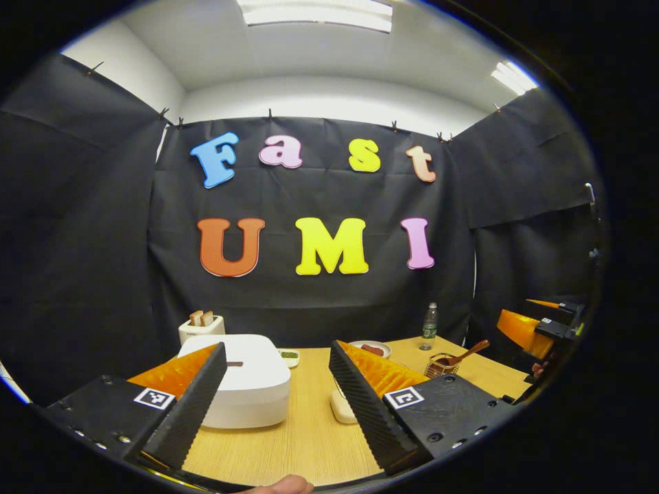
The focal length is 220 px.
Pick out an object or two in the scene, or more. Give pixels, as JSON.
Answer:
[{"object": "toaster", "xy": [193, 331]}, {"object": "chopstick holder", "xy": [438, 366]}]

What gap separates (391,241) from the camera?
0.961m

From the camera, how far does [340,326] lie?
86.5 centimetres

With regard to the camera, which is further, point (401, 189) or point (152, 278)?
point (401, 189)

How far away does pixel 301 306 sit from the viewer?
0.846 meters

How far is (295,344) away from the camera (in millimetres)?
818

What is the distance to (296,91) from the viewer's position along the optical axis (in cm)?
110.9

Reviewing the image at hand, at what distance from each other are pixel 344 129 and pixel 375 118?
33.7cm

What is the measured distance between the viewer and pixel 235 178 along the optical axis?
864mm

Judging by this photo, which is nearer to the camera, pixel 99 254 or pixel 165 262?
pixel 99 254

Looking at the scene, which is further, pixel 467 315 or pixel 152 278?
pixel 467 315

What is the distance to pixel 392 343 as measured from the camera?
0.827m

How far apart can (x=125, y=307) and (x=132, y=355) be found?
236 mm

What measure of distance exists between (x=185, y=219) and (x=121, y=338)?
25.63 inches

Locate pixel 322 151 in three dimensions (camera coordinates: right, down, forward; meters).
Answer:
(-0.012, -0.514, 0.962)

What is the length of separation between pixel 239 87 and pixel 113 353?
6.168 ft

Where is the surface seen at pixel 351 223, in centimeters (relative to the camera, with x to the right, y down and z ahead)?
(9.5, -11.4, 93.3)

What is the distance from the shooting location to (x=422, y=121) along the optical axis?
1.246 meters
